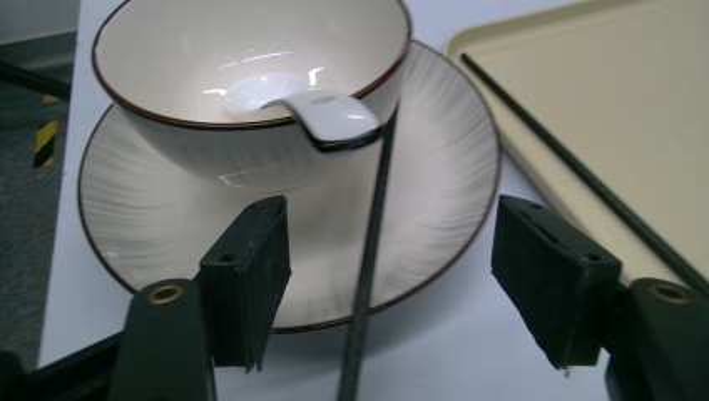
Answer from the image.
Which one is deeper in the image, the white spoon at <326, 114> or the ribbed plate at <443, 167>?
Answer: ribbed plate
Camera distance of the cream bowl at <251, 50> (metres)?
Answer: 0.180
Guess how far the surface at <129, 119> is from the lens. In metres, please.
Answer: 0.117
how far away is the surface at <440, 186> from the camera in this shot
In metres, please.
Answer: 0.171
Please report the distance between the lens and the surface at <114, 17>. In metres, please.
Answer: 0.138
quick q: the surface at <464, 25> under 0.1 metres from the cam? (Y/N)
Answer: N
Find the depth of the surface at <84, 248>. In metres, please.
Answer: 0.164
